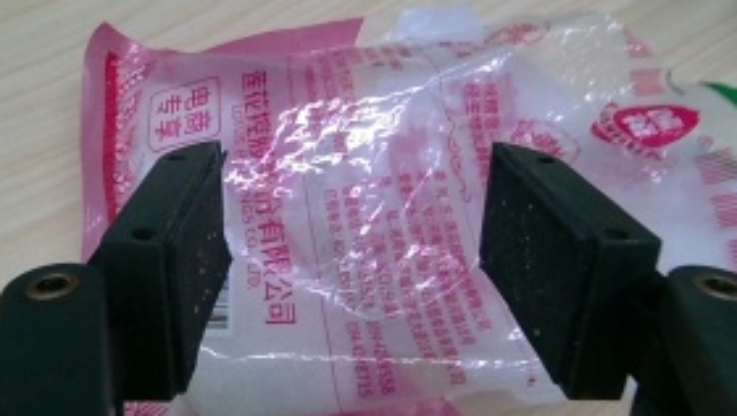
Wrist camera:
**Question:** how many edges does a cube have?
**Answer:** twelve

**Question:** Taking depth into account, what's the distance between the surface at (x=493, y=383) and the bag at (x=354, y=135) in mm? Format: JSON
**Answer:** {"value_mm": 73}

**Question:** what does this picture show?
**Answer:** it shows a black gripper over a wrinkled plastic package with chinese printing on a pale wooden surface.

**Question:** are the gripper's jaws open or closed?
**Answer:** they're open, with a wide gap between them.

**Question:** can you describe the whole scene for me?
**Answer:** a crumpled, shiny plastic package in pink and clear-white, printed with red and pink chinese text, lies on a light wood-grain surface. two black gripper fingers reach in from the left and right sides. light is glaring off the wrinkled plastic in the middle.

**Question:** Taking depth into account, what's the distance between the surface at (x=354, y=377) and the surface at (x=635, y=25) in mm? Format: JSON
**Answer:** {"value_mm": 193}

